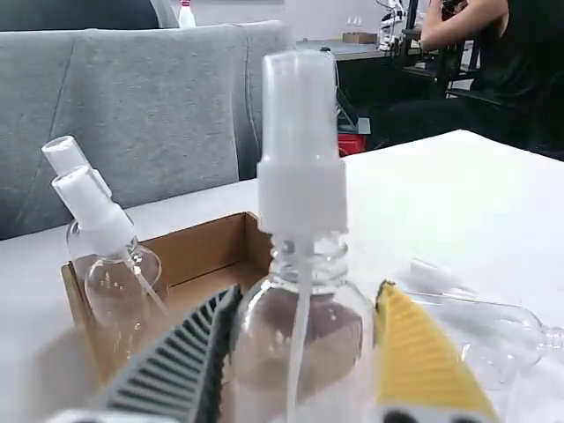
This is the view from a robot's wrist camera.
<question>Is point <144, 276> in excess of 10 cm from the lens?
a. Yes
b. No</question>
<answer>a. Yes</answer>
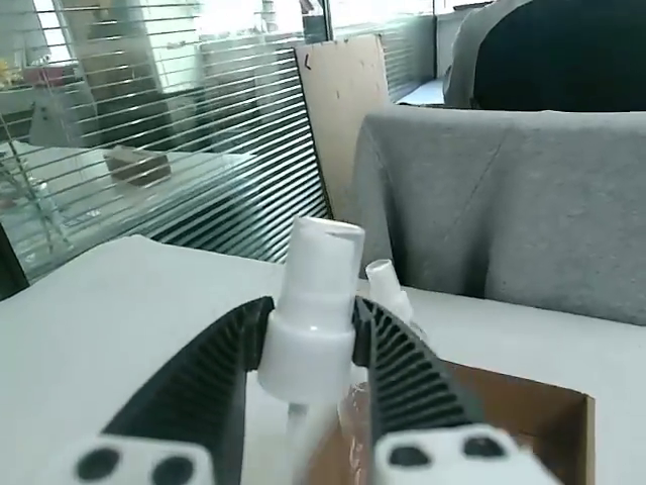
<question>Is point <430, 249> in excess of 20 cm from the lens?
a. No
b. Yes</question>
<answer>b. Yes</answer>
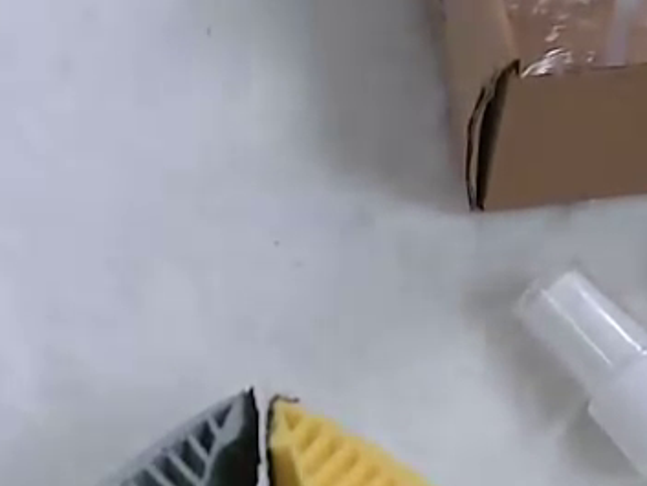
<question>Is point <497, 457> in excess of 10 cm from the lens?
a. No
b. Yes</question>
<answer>b. Yes</answer>
